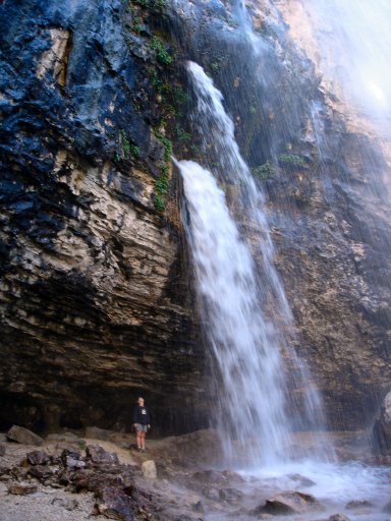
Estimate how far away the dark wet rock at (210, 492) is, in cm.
770.5
